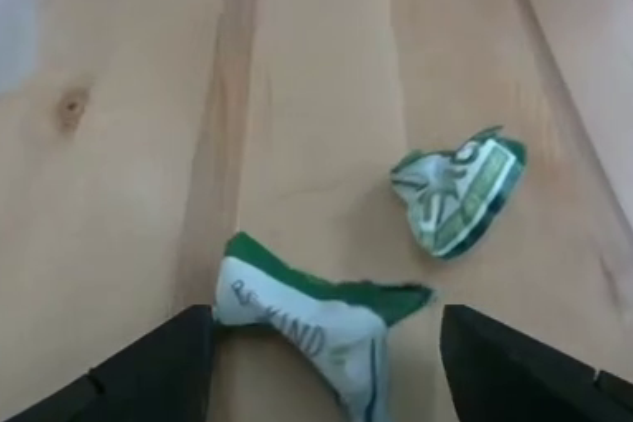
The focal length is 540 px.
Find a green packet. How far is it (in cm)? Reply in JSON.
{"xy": [455, 184], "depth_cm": 12.6}
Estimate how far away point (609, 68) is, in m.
0.169
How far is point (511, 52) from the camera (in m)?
0.170
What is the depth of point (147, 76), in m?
0.153
